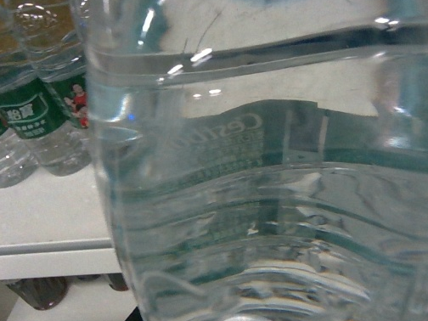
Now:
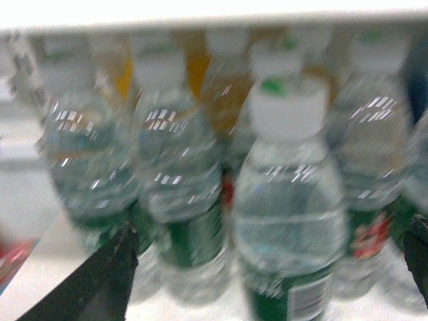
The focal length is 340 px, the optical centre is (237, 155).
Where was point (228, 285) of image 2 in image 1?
[38, 172]
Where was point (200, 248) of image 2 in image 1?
out of view
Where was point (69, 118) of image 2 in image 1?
out of view
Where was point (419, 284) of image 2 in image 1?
on the gripper
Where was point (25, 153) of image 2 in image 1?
out of view
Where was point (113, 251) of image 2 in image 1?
on the gripper
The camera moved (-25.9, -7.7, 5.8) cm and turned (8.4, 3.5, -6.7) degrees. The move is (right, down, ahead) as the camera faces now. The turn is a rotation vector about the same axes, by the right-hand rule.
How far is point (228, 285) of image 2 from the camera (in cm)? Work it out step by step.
Same point in image 1: (38, 172)
Lens distortion: small
Corrected for the turn = (38, 172) rotated by (-8.4, -3.5, 6.7) degrees = (2, 198)
Parallax in x = 2 − 228 = -226 px
Pixels from centre = 2 − 237 = -235 px
Depth = (focal length × move right − pixels from centre × move ahead) / parallax = (340 × (-25.9) − (-235) × 5.8) / (-226) = (-8806 − (-1363)) / (-226) = -7443 / (-226) = 32.9 cm
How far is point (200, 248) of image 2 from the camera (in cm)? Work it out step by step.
Same point in image 1: out of view, so can't triangulate
Depth ≈ 27.0 cm
